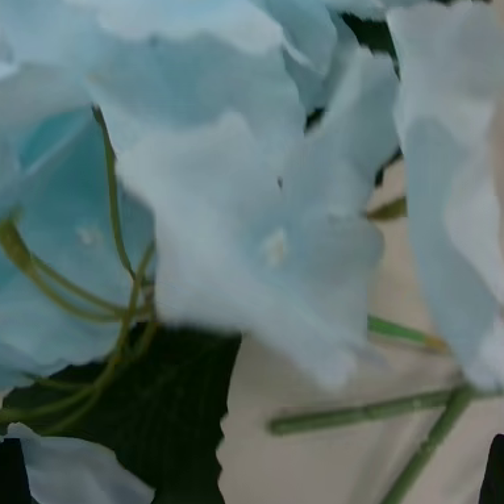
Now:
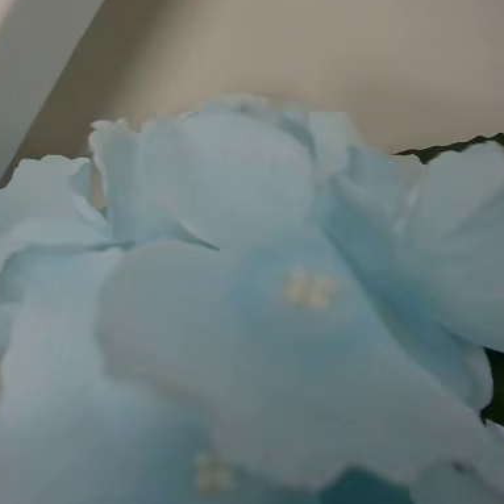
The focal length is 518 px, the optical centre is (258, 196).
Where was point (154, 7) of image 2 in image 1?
out of view
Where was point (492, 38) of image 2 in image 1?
out of view
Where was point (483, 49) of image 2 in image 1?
out of view
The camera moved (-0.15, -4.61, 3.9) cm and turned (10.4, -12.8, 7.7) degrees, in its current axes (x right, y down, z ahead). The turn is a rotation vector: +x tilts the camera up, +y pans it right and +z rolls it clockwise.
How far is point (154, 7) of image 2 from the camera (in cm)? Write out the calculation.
In image 1: out of view, so can't triangulate
Depth ≈ 13.8 cm
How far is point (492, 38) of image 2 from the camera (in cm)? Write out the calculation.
In image 1: out of view, so can't triangulate
Depth ≈ 13.0 cm
